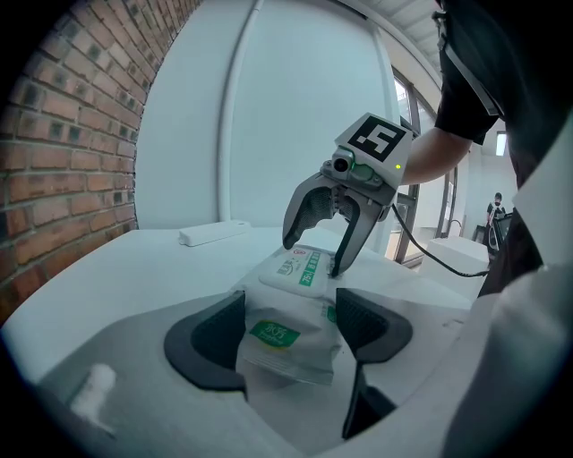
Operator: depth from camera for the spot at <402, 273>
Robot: 0.233 m.
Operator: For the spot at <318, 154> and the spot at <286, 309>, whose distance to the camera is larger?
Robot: The spot at <318, 154>.
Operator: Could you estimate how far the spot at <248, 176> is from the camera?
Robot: 0.501 m.
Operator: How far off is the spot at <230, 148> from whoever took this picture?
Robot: 0.448 m.
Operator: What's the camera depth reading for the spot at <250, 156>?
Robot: 0.484 m.
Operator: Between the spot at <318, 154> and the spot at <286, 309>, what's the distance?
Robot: 0.613 m.
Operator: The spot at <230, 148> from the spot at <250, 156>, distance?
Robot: 0.083 m.
